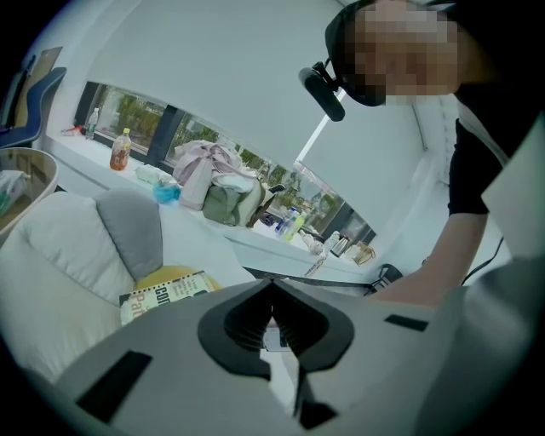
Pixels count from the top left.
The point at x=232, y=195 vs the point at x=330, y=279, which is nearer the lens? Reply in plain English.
The point at x=232, y=195 is nearer.
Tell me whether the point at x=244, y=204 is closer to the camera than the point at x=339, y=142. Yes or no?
yes
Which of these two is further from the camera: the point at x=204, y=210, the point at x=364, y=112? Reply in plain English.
The point at x=364, y=112 is the farther one.
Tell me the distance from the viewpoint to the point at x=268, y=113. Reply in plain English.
Around 606 millimetres.
